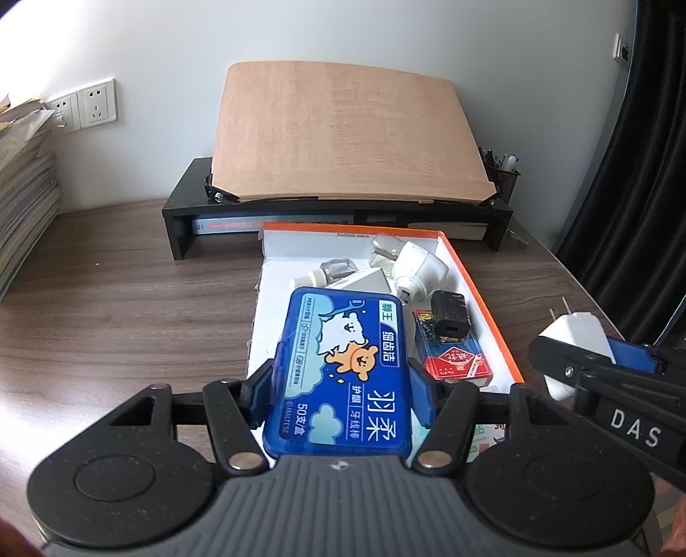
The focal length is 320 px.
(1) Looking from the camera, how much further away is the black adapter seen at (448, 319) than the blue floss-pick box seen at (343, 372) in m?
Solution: 0.161 m
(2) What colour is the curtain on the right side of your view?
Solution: Black
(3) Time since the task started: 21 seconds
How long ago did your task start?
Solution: 21 seconds ago
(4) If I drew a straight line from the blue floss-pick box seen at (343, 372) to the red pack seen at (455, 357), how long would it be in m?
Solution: 0.187 m
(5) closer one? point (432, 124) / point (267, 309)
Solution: point (267, 309)
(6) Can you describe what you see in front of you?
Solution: My gripper is holding a blue plastic box with cartoon animals on it over an open box of small items on a wooden desk, with a wooden board on a black stand behind.
